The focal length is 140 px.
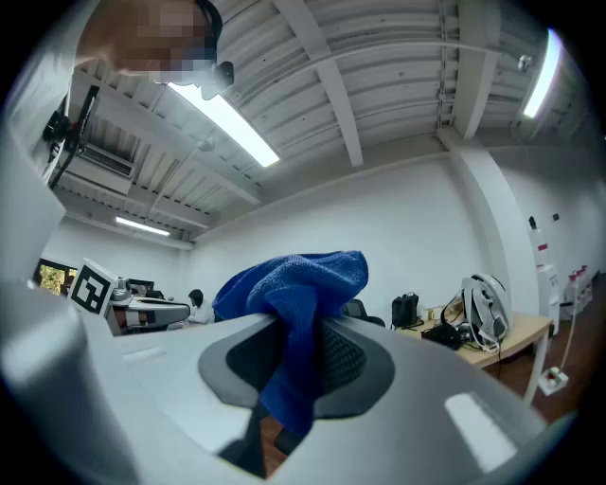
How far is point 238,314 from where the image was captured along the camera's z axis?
104mm

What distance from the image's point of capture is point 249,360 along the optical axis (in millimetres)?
62

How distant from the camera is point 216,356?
0.043 metres

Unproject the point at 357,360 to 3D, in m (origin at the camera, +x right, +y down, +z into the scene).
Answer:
(0.025, 0.056, 0.053)

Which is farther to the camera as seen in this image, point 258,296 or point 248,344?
point 258,296

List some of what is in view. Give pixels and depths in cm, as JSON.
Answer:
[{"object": "cloth", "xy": [297, 312], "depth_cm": 8.9}]

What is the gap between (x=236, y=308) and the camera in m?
0.104

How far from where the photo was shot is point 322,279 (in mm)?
94

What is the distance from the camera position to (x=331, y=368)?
7.5 cm

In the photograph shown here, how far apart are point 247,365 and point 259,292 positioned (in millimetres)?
46

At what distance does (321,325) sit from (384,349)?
0.157 ft

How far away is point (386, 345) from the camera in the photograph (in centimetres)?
5.3

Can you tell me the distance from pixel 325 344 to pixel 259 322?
0.047 m

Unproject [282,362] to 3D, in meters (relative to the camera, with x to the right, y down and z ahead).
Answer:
(-0.017, 0.097, 0.094)

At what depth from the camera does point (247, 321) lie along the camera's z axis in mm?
77

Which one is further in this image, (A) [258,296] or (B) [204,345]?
(A) [258,296]
